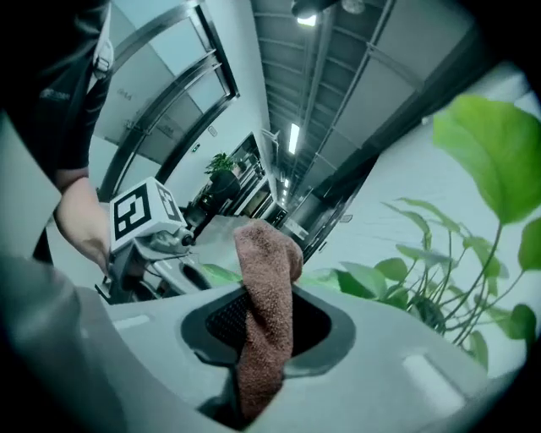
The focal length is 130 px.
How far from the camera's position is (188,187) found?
2292mm

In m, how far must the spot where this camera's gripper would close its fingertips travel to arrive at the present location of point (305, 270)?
1.557

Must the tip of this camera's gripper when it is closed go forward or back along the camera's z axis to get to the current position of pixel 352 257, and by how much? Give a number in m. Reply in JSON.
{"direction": "forward", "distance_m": 0.786}

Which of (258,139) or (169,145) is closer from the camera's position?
(169,145)

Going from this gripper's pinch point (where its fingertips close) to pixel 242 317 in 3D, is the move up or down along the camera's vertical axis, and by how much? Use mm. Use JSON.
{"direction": "down", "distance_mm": 19}

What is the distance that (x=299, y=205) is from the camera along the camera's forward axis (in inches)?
130.31

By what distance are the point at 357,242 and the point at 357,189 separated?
1062 mm

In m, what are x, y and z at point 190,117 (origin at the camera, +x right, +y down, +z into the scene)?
(-1.236, -1.518, 1.456)

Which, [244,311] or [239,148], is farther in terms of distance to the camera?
[239,148]

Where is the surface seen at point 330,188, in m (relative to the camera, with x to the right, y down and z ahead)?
(1.729, -0.843, 3.512)

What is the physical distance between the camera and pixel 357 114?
122.3 cm

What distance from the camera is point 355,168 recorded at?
7.689ft

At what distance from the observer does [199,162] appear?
2142 millimetres

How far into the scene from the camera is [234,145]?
2.667 m

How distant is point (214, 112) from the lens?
1674 millimetres

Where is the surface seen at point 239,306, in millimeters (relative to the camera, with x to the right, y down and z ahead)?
(-21, 59, 73)

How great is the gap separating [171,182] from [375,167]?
10.945 ft

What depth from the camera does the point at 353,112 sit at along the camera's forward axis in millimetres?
1226

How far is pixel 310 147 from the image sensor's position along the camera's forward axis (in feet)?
9.772

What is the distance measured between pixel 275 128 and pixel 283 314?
3982mm

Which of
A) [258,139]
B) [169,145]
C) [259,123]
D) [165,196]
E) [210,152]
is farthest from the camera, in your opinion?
[258,139]

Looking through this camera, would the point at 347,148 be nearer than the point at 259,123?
Yes

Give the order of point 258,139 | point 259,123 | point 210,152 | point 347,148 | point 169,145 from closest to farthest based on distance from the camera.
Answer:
point 169,145 → point 347,148 → point 210,152 → point 259,123 → point 258,139

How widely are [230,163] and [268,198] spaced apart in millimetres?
2125

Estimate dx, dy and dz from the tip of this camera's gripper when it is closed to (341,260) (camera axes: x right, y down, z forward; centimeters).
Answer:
(61.4, 32.6, 90.7)

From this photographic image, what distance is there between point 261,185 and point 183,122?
3164mm

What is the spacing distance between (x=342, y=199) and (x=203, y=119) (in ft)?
9.569
